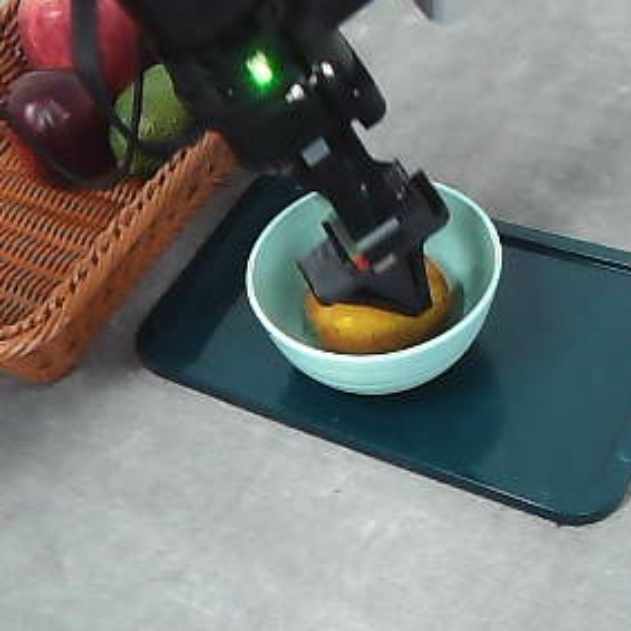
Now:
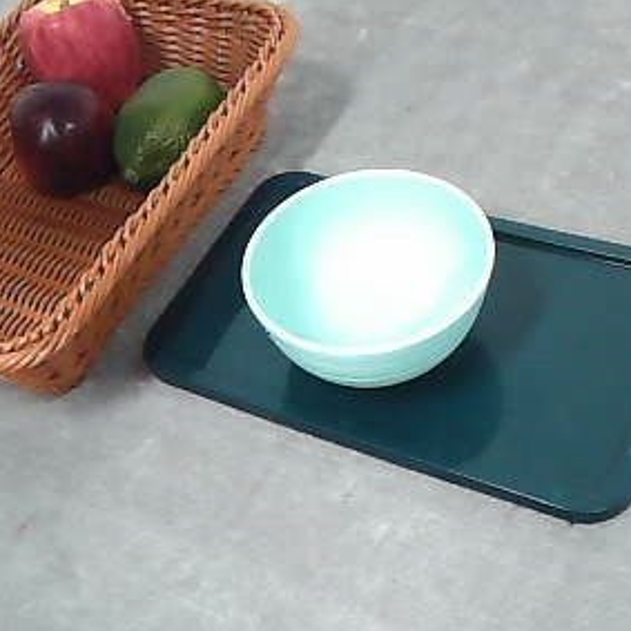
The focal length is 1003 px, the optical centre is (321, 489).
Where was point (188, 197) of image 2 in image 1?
[184, 190]
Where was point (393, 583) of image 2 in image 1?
[380, 580]
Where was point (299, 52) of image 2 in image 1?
hidden
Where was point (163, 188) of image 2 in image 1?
[159, 180]
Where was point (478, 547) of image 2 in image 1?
[466, 546]
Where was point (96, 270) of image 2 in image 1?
[90, 261]
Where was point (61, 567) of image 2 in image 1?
[47, 557]
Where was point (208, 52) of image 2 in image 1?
hidden
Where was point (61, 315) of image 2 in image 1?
[53, 304]
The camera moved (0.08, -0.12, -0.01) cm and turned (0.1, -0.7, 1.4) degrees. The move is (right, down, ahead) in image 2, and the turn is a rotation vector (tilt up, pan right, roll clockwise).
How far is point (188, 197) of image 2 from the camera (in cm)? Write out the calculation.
In image 1: (184, 190)
Lens distortion: small
Without the rotation = (184, 190) rotated by (-0.1, 0.7, -1.4) degrees = (189, 196)
Shift in x = 189 - 188 = 1 px, too small to triangulate
Depth by eye ≈ 56.0 cm
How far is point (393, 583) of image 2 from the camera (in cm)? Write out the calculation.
In image 1: (380, 580)
Lens distortion: small
Without the rotation = (380, 580) rotated by (-0.1, 0.7, -1.4) degrees = (395, 580)
Shift in y = 580 - 583 = -3 px, too small to triangulate
Depth by eye ≈ 44.6 cm
